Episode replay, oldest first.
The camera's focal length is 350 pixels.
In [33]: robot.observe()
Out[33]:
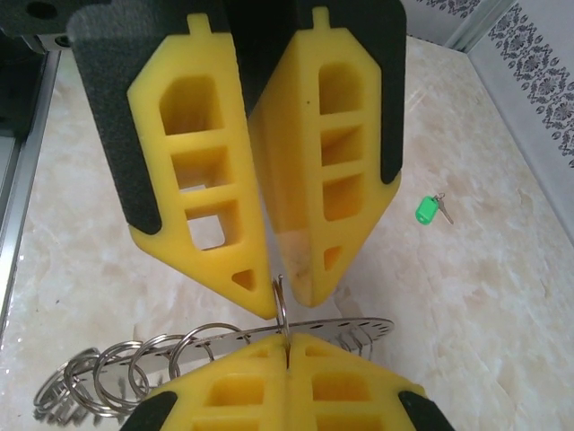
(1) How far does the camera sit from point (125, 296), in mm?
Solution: Point (125, 296) appears at a camera distance of 276 mm.
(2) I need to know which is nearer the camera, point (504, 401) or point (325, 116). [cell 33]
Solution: Weighing point (504, 401) against point (325, 116) for camera distance, the nearer is point (325, 116).
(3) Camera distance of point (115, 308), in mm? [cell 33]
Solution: By my estimate, point (115, 308) is 270 mm from the camera.
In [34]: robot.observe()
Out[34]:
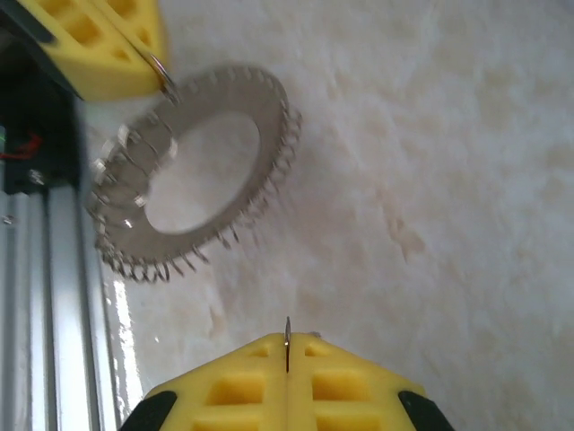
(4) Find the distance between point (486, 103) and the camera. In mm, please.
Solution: Point (486, 103) is at a depth of 431 mm.
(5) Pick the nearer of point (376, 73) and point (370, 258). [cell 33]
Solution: Between point (376, 73) and point (370, 258), the one that comes first in depth is point (376, 73).
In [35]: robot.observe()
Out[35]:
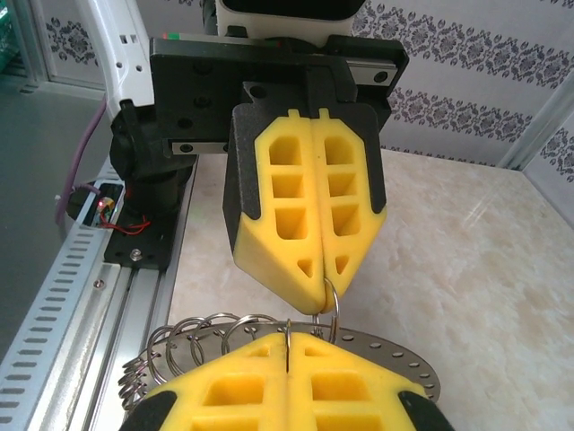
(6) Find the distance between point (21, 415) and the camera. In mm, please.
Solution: The depth of point (21, 415) is 278 mm.
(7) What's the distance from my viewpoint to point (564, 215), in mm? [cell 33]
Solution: The depth of point (564, 215) is 580 mm.
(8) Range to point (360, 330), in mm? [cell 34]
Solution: Point (360, 330) has a depth from the camera of 297 mm.
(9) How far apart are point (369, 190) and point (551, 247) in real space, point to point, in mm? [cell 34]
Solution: As the crow flies, point (369, 190) to point (551, 247) is 183 mm.
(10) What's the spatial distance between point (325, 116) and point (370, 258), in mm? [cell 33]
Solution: The estimated distance from point (370, 258) to point (325, 116) is 324 mm.
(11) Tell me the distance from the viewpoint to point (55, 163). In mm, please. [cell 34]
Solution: The camera is separated from point (55, 163) by 359 mm.
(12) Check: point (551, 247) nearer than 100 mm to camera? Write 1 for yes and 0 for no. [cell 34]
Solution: 0
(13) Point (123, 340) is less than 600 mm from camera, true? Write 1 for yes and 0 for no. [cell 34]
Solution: 1
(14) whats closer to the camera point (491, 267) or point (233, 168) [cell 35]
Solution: Of point (491, 267) and point (233, 168), the one in front from the camera's view is point (233, 168).
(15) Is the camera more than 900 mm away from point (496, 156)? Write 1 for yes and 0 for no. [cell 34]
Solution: 0
